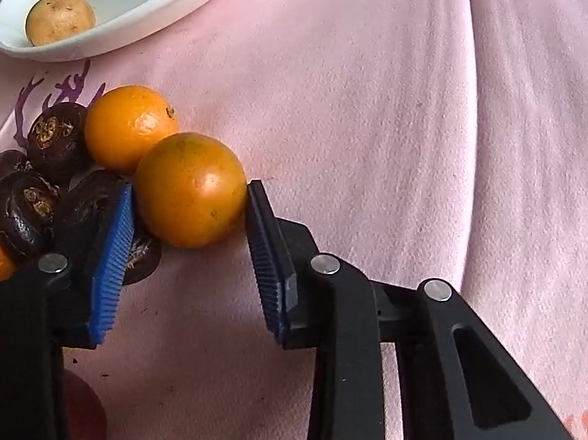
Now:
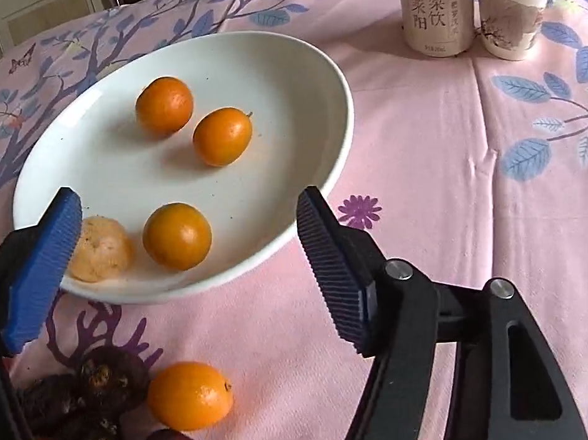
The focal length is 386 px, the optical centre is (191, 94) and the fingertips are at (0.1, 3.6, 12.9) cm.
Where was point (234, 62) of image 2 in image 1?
out of view
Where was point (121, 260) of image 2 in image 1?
[81, 22]
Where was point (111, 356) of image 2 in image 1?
[60, 109]
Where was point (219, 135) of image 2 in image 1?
out of view
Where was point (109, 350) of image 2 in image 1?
[60, 103]
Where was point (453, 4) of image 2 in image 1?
out of view
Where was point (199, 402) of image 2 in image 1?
[135, 132]
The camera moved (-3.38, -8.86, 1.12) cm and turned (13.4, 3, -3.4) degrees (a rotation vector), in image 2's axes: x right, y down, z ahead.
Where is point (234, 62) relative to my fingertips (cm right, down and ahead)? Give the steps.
Match in image 1: out of view, so can't triangulate
Estimated depth ≈ 33.6 cm
Right of the camera = (x - centre x) * depth / focal length = (234 - 191) * 33.6 / 386 = 3.7 cm
Down from the camera = (y - centre y) * depth / focal length = (62 - 94) * 33.6 / 386 = -2.8 cm
Offset = (right, down, depth) - fingertips = (3.7, -2.8, 33.6) - (0.1, 3.6, 12.9) = (3.6, -6.4, 20.7) cm
Would the fingertips close on that exact spot? no
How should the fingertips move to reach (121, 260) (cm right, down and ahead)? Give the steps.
Match in image 1: (81, 22)
Lens distortion: too large to triangulate
Estimated depth ≈ 20.1 cm
Right of the camera ≈ -3.9 cm
Down from the camera ≈ 9.4 cm
Offset = (right, down, depth) - fingertips = (-3.9, 9.4, 20.1) - (0.1, 3.6, 12.9) = (-4.0, 5.8, 7.2) cm
Would the fingertips close on that exact spot? no
